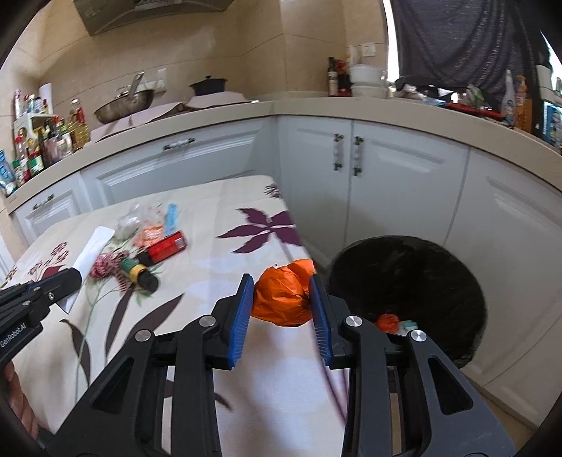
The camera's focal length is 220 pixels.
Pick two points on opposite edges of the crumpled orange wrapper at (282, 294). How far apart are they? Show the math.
Real size ≈ 3.5 cm
Edges: (280, 326), (284, 265)
Size in the image = √((284 − 280)² + (326 − 265)²) = 61 px
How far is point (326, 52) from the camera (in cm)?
86.0
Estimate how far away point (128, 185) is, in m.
0.624
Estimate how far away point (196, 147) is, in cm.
71.9
